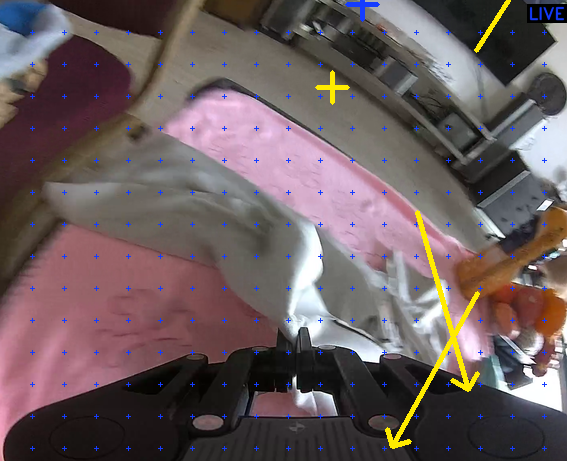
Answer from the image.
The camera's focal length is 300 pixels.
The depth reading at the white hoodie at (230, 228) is 0.279 metres.
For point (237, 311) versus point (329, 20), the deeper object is point (329, 20).
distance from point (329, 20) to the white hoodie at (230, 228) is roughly 2.231 metres
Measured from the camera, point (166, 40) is 0.337 metres away.
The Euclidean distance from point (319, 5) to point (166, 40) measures 2.033 metres.
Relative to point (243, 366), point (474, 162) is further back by 1.980 metres.
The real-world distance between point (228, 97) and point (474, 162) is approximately 2.320 metres.
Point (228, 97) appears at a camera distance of 0.463 metres.
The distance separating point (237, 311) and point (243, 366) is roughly 0.188 metres.
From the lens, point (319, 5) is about 1.754 metres away.
